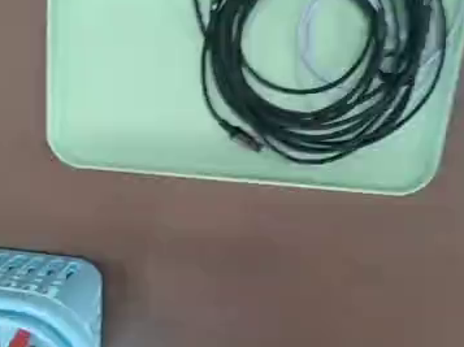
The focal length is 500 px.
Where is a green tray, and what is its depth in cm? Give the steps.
Location: (128, 112)
Opposite edges: (49, 44), (463, 48)
Apparent span = √((463 - 49)² + (48 - 44)²) = 414 px
Actual span ≈ 38.2 cm
Depth = focal length × actual span / apparent span = 500 × 38.2 / 414 = 46.1 cm
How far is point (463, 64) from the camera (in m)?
0.46
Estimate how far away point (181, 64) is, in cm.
47.5
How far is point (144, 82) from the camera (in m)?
0.48
